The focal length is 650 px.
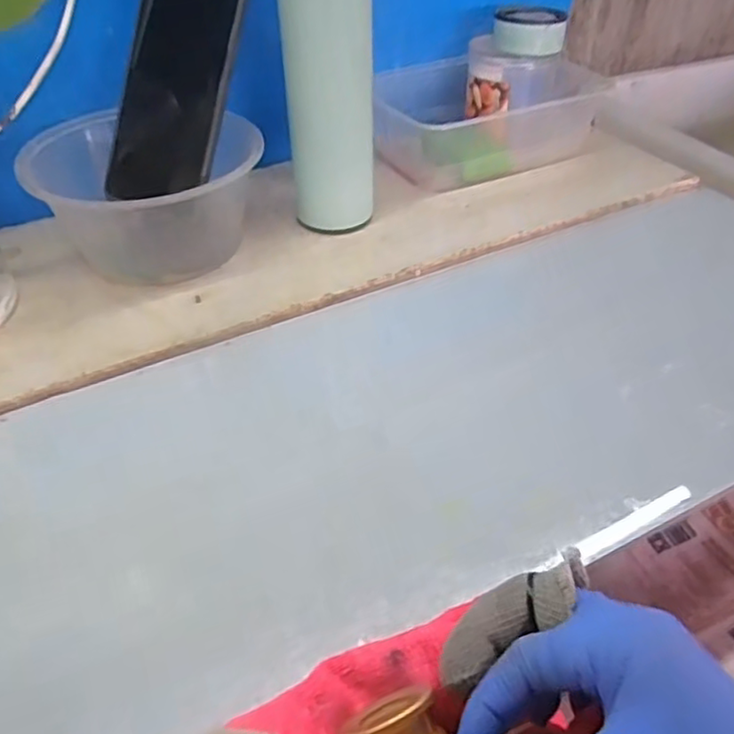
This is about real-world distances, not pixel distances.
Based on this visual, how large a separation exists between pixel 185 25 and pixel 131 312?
195 millimetres

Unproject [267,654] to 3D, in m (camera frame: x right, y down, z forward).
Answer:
(-0.083, 0.242, 0.549)

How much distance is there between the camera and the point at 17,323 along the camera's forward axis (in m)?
0.44

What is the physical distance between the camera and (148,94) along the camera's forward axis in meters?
0.45

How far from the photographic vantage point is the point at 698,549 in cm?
45.1

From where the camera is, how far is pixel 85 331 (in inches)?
17.08

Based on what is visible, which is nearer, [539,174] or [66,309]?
[66,309]

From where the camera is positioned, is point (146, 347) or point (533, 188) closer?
point (146, 347)

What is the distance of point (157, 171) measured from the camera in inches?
18.36

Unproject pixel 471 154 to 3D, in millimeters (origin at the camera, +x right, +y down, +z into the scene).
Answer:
(92, -188, 577)

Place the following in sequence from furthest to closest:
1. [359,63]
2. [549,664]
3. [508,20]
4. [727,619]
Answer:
[508,20] → [359,63] → [727,619] → [549,664]

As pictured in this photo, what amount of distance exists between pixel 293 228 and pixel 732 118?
0.69 m

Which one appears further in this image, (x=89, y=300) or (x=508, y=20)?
(x=508, y=20)

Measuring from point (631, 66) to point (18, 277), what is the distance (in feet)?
2.38

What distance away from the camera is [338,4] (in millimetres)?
430

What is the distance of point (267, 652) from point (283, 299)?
0.990 feet

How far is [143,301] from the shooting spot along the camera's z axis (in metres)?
0.46

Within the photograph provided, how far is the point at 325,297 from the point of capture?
1.509 ft

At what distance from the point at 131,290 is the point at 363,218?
19.0 cm

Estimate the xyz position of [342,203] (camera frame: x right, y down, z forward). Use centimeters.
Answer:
(-1.9, -13.0, 51.9)

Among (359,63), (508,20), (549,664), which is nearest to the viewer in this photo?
(549,664)

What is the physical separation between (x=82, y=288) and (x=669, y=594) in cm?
45.2

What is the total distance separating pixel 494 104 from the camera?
602mm
